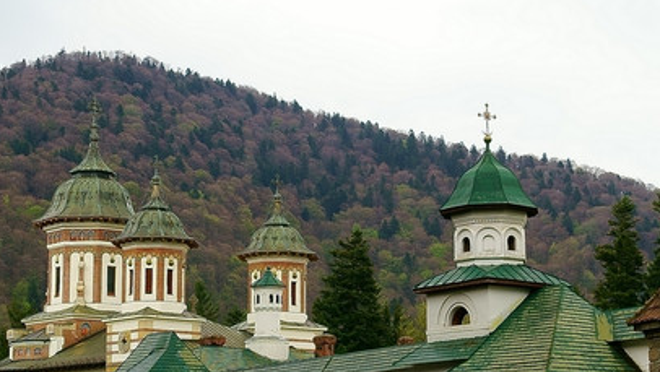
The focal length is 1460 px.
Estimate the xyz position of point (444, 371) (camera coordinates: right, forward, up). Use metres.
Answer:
(2.99, 37.86, -4.84)

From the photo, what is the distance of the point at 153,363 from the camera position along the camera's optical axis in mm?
47578

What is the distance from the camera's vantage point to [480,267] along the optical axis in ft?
135

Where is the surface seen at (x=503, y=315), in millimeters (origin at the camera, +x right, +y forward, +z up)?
(4851, 40579, -3643)

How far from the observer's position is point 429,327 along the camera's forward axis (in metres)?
41.8

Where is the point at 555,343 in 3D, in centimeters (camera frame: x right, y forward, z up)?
(532, 3418, -373)

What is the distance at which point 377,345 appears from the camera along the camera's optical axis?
76448mm

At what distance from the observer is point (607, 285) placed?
194ft

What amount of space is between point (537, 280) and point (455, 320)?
105 inches

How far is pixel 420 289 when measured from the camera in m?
42.8

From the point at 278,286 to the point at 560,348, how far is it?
152 feet

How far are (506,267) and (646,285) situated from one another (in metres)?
18.4

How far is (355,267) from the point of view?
79912mm

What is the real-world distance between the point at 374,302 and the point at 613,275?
22.3 m

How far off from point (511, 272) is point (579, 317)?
5.21 m

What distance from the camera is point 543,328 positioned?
3522 centimetres

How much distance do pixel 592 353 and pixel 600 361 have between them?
1.11 feet

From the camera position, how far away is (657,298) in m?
23.9
